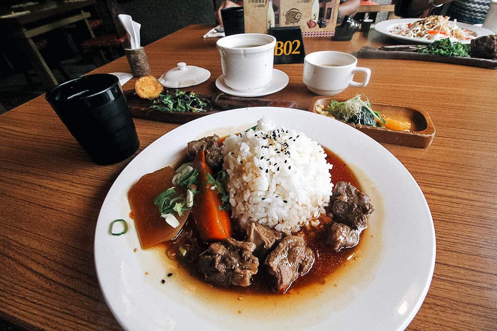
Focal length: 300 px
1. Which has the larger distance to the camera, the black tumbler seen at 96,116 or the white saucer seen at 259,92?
white saucer
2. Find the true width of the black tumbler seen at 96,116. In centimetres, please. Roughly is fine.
7
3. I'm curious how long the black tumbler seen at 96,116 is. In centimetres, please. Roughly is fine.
11
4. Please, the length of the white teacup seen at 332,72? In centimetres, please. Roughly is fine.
10
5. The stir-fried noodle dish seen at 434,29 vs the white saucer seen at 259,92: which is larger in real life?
stir-fried noodle dish
